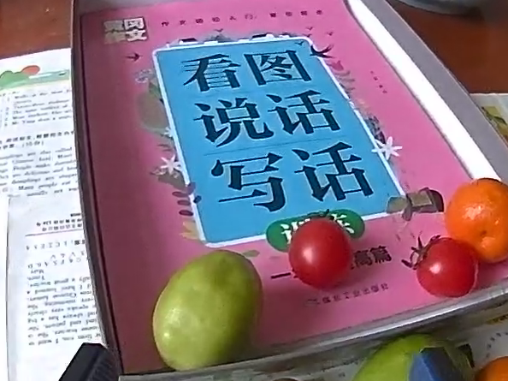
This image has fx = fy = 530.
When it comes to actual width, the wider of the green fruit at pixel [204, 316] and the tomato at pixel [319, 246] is the green fruit.
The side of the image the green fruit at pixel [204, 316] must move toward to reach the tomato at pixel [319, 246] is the right.
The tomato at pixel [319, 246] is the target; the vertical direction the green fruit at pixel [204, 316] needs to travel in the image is up.
